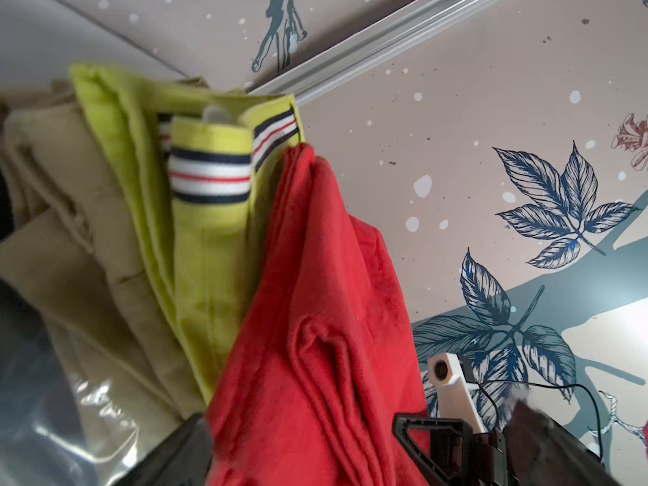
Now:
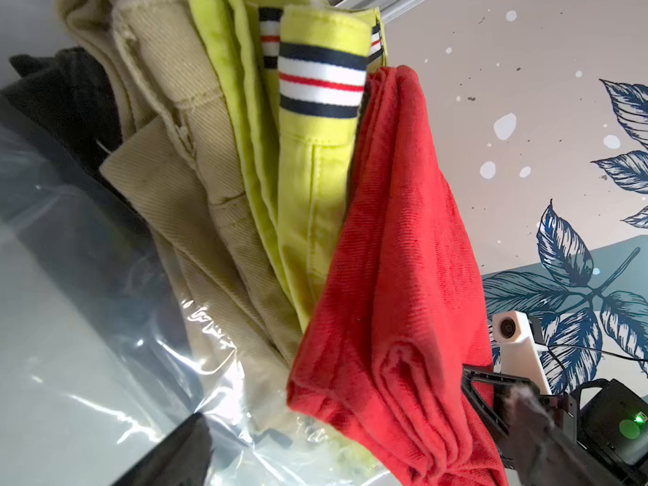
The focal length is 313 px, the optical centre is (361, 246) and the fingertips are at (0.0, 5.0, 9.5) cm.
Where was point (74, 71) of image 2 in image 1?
out of view
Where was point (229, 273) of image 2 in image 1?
[130, 349]
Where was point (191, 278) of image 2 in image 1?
[85, 359]
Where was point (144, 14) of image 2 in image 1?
[37, 124]
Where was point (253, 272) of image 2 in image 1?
[156, 346]
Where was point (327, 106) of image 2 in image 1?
[214, 197]
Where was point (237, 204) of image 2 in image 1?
[137, 282]
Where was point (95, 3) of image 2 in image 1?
out of view
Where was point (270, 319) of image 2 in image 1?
[178, 392]
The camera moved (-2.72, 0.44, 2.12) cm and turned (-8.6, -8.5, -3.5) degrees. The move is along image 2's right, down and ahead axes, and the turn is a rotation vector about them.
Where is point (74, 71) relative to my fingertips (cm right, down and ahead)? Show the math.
Match in image 1: out of view, so can't triangulate
Depth by eye ≈ 12.0 cm
Right of the camera ≈ -11.1 cm
Down from the camera ≈ -6.3 cm
From the fingertips = (right, down, depth) − fingertips = (-11.1, -6.3, 12.0) − (0.0, 5.0, 9.5) = (-11.1, -11.3, 2.5) cm
Is that point where the fingertips would close? no
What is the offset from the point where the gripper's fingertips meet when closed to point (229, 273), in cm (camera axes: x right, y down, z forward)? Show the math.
Match in image 1: (130, 349)
Lens distortion: small
Without the rotation = (130, 349) rotated by (8.6, 8.5, 3.5) degrees = (197, 281)
Parallax in x = 197 − 229 = -32 px
Pixels from centre = 197 − 361 = -164 px
Depth = (focal length × move right − pixels from centre × move ahead) ÷ parallax = (313 × (-2.72) − (-164) × 2.12) ÷ (-32) = (-851.36 − (-347.68)) ÷ (-32) = -503.68 ÷ (-32) = 15.7 cm
Right of the camera = (x − centre x) × depth ÷ focal length = (229 − 361) × 15.7 ÷ 313 = -6.6 cm
Down from the camera = (y − centre y) × depth ÷ focal length = (273 − 246) × 15.7 ÷ 313 = 1.4 cm
From the fingertips = (right, down, depth) − fingertips = (-6.6, 1.4, 15.7) − (0.0, 5.0, 9.5) = (-6.6, -3.6, 6.2) cm
Is that point where the fingertips would close? no
